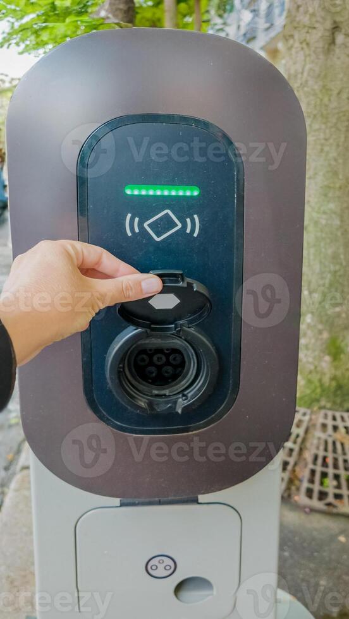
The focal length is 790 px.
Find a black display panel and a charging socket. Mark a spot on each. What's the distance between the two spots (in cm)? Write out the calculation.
Black display panel: pixel (164, 243), depth ≈ 64.0 cm
Charging socket: pixel (164, 348), depth ≈ 67.2 cm
Offset in the image plane ≈ 8.7 cm
Depth offset = 67.2 - 64.0 = 3.2 cm
Straight-line distance = √(offset in the image plane² + depth offset²) = √(8.7² + 3.2²) = 9.3 cm
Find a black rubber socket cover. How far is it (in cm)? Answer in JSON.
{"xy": [176, 305], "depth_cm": 62.8}
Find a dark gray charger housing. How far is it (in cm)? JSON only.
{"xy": [219, 262], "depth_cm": 64.9}
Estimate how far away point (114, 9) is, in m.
0.875
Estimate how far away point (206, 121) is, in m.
0.632
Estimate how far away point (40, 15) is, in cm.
84.7
